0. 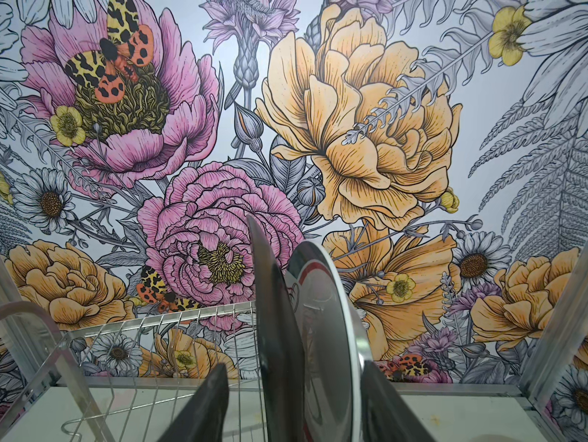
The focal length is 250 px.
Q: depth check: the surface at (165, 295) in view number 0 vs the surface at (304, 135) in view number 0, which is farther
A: surface at (165, 295) in view number 0
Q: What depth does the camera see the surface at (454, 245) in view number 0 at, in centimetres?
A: 48
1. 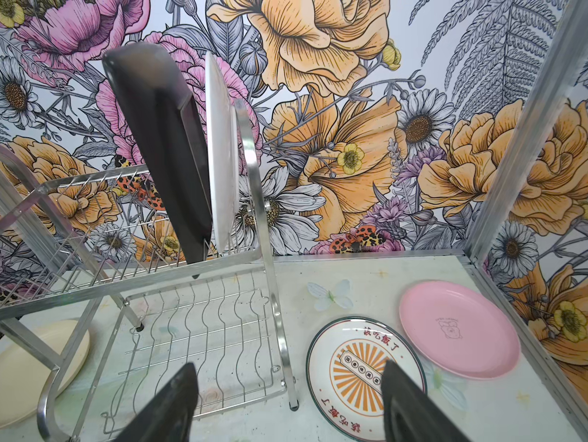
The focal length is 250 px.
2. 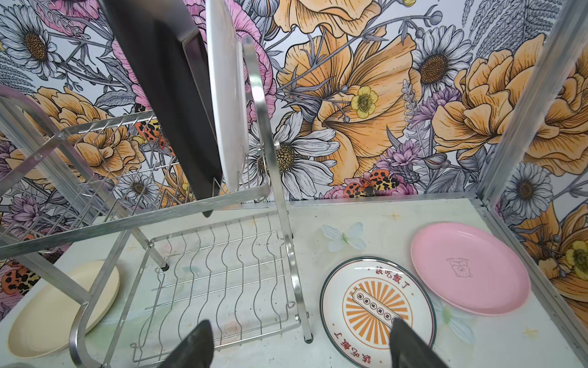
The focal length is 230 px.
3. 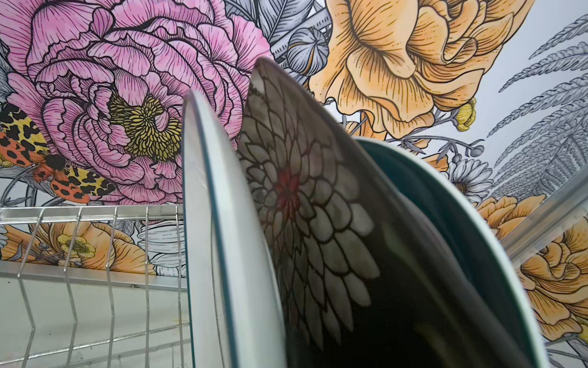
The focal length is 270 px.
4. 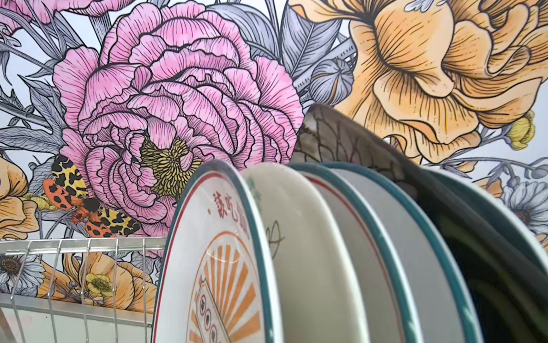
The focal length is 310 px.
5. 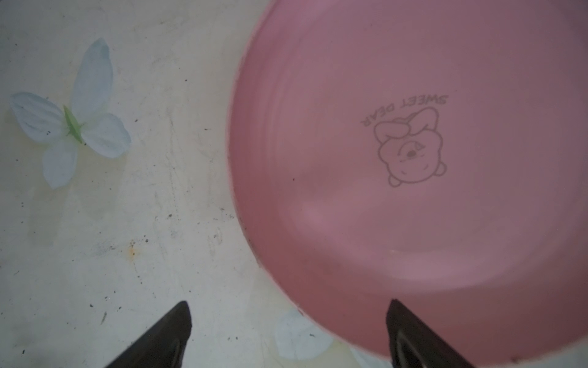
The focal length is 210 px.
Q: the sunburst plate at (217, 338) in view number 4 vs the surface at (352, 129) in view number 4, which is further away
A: surface at (352, 129) in view number 4
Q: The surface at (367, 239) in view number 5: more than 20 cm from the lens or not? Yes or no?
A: No
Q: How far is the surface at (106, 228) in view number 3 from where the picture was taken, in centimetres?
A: 44
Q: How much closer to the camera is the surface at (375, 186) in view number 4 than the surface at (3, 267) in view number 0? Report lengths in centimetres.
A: 37
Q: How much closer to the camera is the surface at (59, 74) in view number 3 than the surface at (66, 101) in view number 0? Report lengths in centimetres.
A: 12
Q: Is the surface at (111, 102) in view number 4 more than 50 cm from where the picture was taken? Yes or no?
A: No
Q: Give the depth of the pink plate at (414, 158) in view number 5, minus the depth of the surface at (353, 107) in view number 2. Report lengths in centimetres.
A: -42
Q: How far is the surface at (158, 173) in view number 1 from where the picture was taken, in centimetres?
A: 19
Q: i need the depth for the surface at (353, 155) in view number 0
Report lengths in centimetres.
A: 43
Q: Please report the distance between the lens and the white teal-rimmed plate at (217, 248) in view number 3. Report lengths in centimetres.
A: 6
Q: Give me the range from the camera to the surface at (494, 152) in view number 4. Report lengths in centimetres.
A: 47
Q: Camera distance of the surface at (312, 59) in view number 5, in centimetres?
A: 13
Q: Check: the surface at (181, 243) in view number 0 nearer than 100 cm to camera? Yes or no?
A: Yes
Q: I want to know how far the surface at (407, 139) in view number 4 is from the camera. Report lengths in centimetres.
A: 45
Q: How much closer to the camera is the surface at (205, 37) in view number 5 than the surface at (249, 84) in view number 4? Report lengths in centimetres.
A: 26
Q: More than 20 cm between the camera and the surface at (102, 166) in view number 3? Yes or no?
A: Yes
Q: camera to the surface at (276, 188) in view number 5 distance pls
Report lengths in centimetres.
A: 12
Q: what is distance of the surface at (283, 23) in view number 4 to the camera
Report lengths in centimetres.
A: 38
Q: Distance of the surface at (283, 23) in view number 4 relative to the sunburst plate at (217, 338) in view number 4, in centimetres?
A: 33
